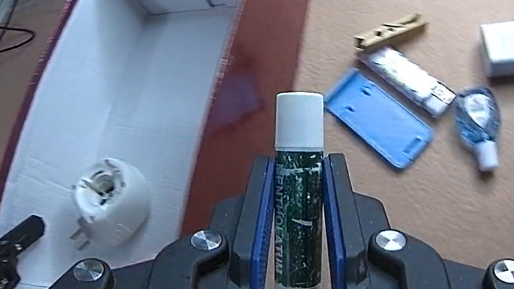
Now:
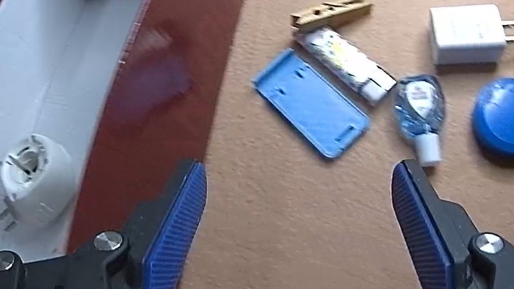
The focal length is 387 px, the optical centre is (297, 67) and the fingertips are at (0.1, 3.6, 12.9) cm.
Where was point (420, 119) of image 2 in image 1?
[478, 129]
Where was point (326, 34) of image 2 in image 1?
[388, 53]
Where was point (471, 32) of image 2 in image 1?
out of view
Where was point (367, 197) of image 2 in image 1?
[436, 202]
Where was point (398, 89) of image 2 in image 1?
[457, 102]
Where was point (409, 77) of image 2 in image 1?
[467, 91]
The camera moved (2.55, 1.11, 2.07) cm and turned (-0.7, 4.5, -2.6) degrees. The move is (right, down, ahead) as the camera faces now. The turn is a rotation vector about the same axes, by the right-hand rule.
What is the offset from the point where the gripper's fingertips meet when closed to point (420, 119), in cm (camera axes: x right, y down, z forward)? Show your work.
Same point in image 1: (478, 129)
Lens distortion: too large to triangulate
Estimated depth ≈ 21.8 cm
Right of the camera ≈ 7.2 cm
Down from the camera ≈ 3.1 cm
Offset = (right, down, depth) − fingertips = (7.2, 3.1, 21.8) − (0.1, 3.6, 12.9) = (7.1, -0.5, 8.9) cm
Between the fingers? no
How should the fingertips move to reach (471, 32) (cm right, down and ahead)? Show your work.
Same point in image 1: out of view, so can't triangulate
Estimated depth ≈ 23.0 cm
Right of the camera ≈ 11.1 cm
Down from the camera ≈ -2.2 cm
Offset = (right, down, depth) − fingertips = (11.1, -2.2, 23.0) − (0.1, 3.6, 12.9) = (11.0, -5.8, 10.1) cm
Between the fingers? no
